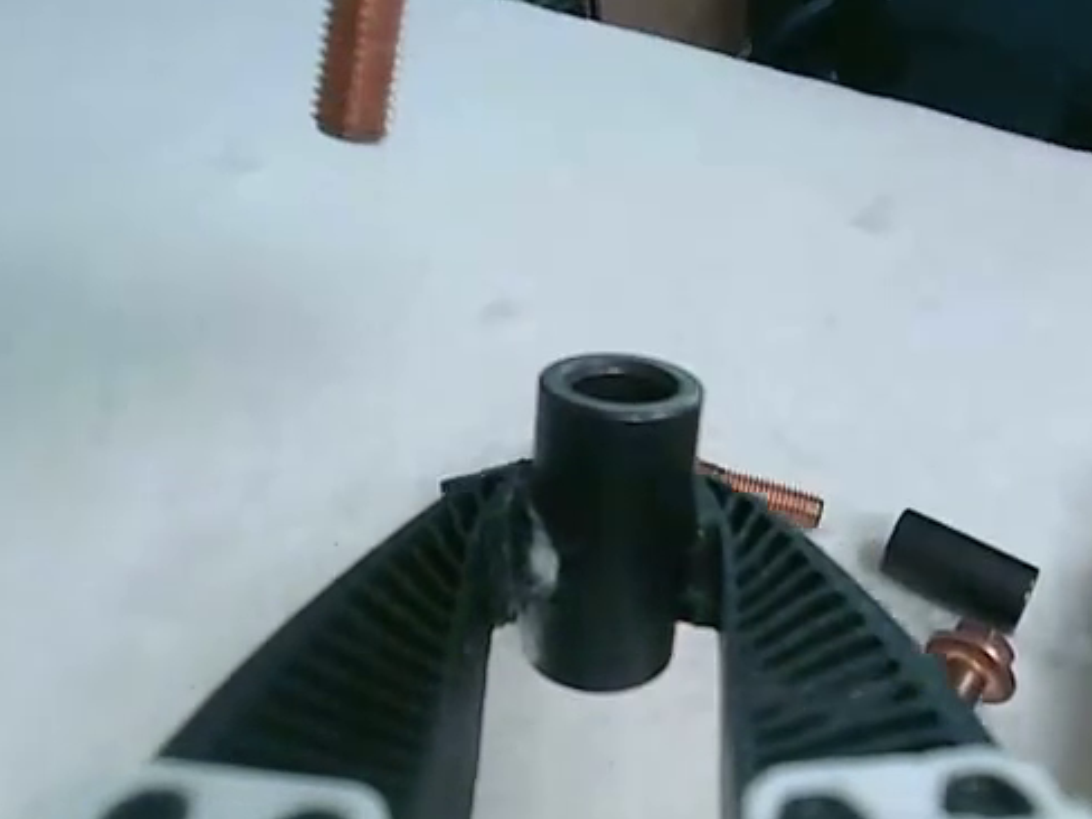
the sleeve width across - 2.0 cm
the sleeve span - 4.3 cm
